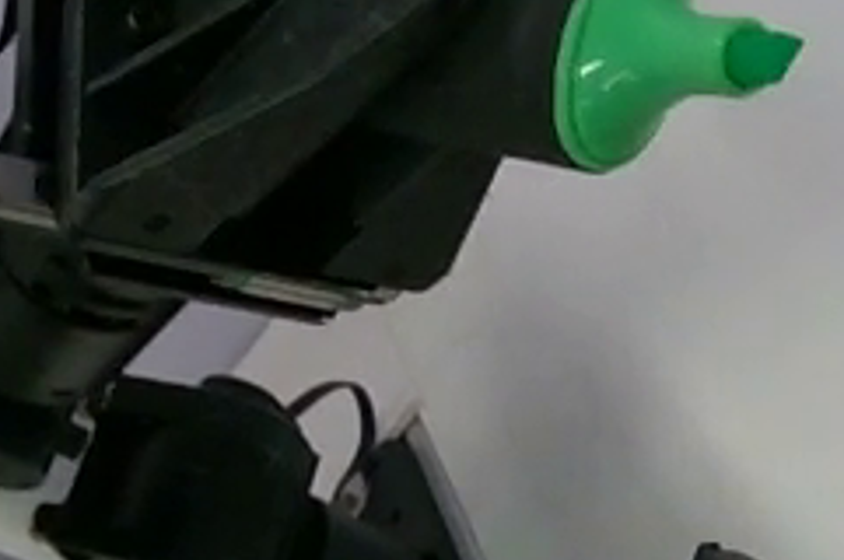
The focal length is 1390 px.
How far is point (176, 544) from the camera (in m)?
0.448
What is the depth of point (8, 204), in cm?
22.9
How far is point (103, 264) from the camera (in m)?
0.240
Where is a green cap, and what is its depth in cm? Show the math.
Pixel: (642, 54)
Edges: (579, 162), (694, 12)
Size in pixels = sqrt((694 - 579)^2 + (162 - 12)^2) = 189 px
Actual size: about 2.1 cm
Depth = focal length * actual size / size in pixels = 1390 * 2.1 / 189 = 15.4 cm
